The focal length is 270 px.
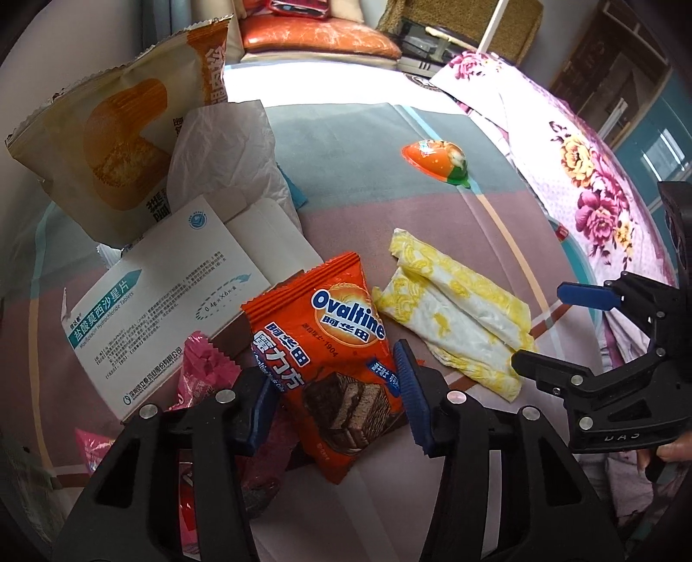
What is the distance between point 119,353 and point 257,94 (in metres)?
0.29

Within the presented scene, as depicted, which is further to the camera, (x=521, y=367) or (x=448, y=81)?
(x=448, y=81)

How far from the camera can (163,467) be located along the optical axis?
0.157ft

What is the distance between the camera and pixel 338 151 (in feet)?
0.70

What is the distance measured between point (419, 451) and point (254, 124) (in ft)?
0.68

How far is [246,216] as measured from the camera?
0.13 meters

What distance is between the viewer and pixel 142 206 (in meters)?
0.11

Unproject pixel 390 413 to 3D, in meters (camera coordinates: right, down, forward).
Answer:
(0.023, 0.058, 0.104)

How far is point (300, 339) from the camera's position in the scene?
0.10 m

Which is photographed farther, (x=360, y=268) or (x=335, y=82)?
(x=335, y=82)

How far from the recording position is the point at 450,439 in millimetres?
61

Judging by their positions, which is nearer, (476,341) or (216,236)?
(216,236)

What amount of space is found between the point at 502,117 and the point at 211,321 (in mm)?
729

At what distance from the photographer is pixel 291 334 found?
9.6 centimetres

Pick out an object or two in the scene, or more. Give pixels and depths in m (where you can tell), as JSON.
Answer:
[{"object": "white medicine box", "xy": [165, 298], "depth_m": 0.101}, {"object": "crumpled white bag", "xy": [225, 155], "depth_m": 0.118}, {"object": "orange Ovaltine wrapper", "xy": [333, 354], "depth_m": 0.097}, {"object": "pink wrapper", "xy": [207, 376], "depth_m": 0.090}, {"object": "folded yellow-and-white napkin", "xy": [459, 320], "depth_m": 0.160}, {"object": "orange snack bag", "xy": [117, 142]}]

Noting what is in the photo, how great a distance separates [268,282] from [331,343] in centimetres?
4.2

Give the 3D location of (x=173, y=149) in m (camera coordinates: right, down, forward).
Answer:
(-0.084, -0.067, 0.104)

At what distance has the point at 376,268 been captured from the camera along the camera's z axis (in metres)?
0.17
